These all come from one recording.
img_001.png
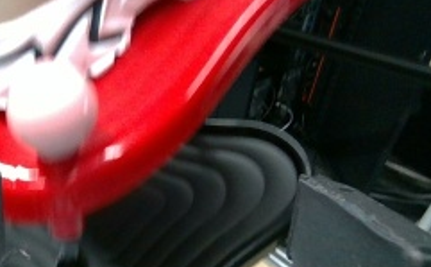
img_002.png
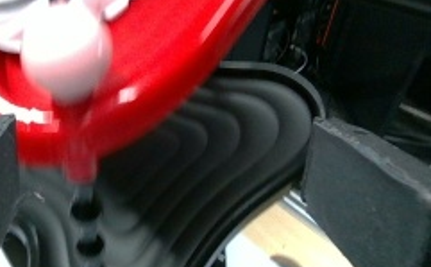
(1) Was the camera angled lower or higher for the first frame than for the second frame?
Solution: Higher.
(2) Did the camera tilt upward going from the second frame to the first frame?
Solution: Yes.
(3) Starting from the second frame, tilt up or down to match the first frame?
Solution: Up.
